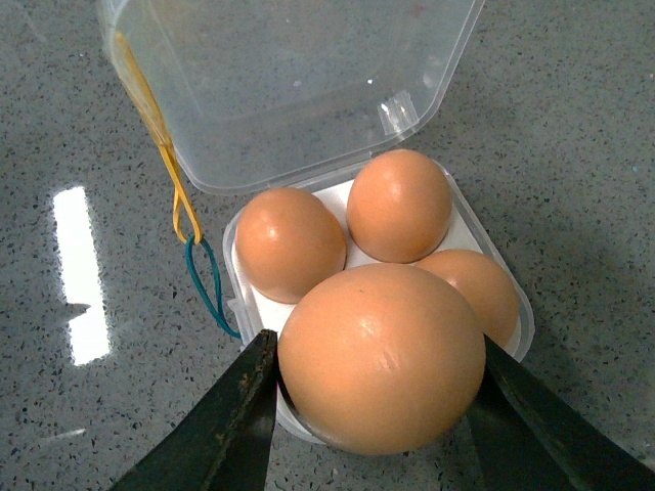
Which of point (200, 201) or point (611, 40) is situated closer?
point (200, 201)

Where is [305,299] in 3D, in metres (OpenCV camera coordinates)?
(-0.005, 0.011, 0.090)

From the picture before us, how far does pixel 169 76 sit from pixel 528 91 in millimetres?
219

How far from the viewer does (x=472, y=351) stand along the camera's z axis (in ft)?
0.26

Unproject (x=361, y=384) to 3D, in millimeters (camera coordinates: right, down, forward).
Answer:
(6, 24, 73)

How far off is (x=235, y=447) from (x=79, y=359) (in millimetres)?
149

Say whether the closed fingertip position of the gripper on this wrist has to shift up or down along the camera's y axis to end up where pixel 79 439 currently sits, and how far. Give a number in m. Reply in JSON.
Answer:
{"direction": "down", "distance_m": 0.056}

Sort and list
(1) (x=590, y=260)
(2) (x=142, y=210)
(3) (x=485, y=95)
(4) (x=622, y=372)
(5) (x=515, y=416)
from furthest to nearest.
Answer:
1. (3) (x=485, y=95)
2. (2) (x=142, y=210)
3. (1) (x=590, y=260)
4. (4) (x=622, y=372)
5. (5) (x=515, y=416)

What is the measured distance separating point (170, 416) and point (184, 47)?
141 millimetres

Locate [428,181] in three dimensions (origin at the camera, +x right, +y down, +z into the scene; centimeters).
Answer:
(3.7, -2.5, 15.0)

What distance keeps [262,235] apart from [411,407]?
84 millimetres

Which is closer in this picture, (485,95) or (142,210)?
(142,210)

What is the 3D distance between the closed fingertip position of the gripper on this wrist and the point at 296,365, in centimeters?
2.4

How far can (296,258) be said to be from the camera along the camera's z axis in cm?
14.2

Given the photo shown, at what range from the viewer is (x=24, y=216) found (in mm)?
218

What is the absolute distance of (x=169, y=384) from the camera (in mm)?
175

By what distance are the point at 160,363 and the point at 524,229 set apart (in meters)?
0.18

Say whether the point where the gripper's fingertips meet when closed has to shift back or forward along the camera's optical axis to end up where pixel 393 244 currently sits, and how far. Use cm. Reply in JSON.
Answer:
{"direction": "forward", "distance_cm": 5.3}

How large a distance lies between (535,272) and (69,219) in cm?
24.0

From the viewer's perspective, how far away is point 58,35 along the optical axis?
0.29 meters

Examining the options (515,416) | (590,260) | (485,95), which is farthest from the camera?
(485,95)

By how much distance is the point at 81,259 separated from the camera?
0.671 ft

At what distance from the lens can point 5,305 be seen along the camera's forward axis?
0.20m

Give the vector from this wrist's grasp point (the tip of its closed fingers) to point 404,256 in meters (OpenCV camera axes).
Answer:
(0.021, -0.020, 0.056)

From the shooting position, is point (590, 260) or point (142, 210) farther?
point (142, 210)

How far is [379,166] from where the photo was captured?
152mm

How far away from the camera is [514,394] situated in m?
0.07
